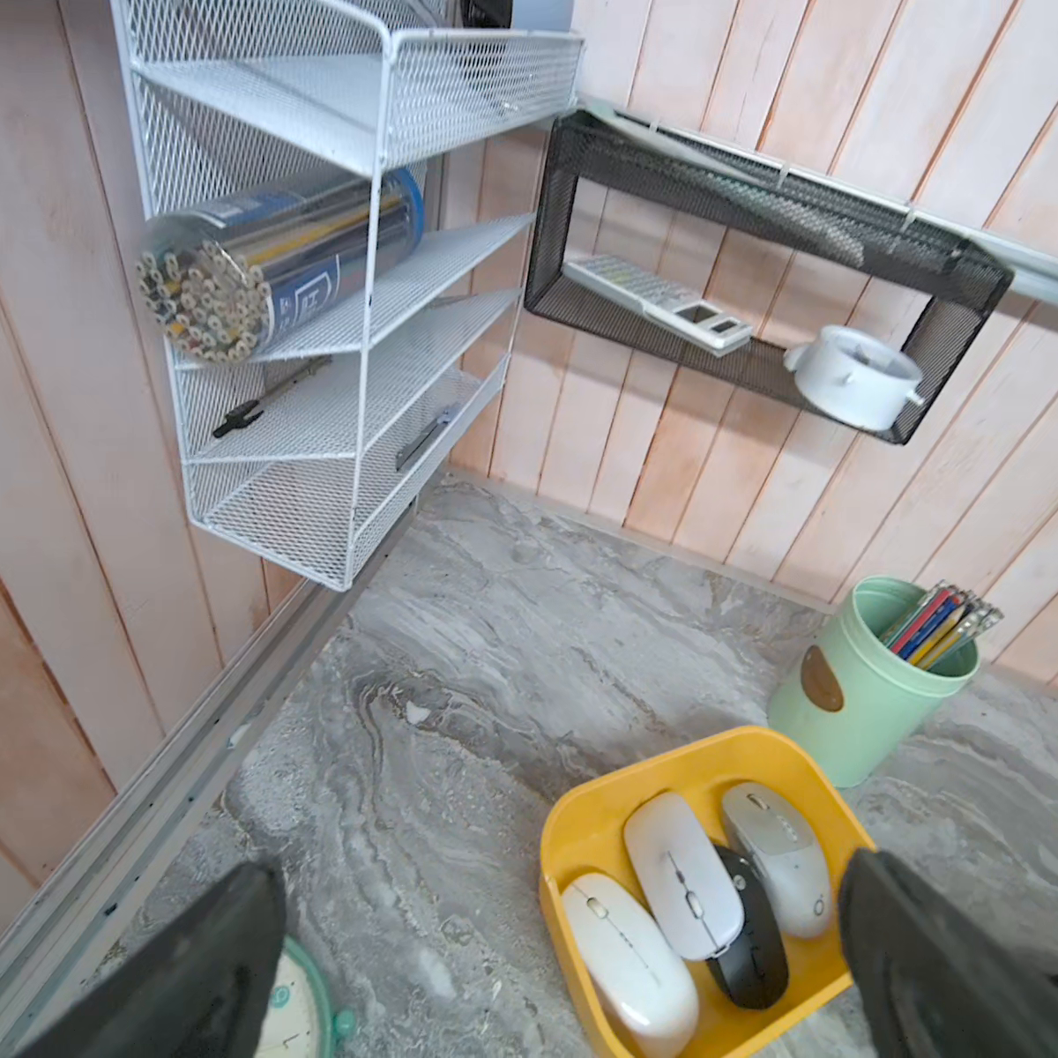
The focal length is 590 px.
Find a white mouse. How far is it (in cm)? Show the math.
Position in the image: (681, 875)
Edge pixels: (646, 897), (719, 858)
Apparent size = sqrt((719 - 646)^2 + (897 - 858)^2) = 83 px
Real size ≈ 5.6 cm
Depth = focal length * real size / apparent size = 590 * 5.6 / 83 = 39.8 cm
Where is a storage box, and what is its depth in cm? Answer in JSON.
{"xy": [746, 755], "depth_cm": 48.3}
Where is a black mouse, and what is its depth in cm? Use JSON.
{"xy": [751, 967], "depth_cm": 38.9}
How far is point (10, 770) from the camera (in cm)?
34.9
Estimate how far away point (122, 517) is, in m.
0.372
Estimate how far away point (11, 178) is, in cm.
25.9
